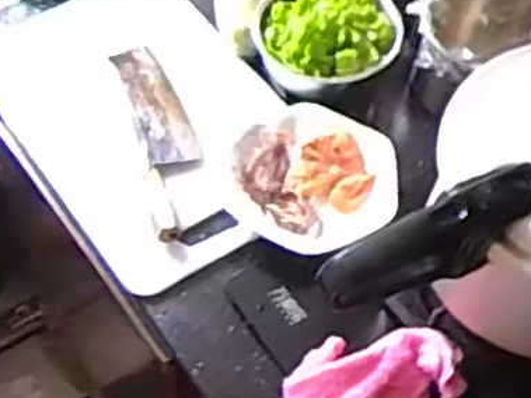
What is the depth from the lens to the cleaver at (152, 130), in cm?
100.1
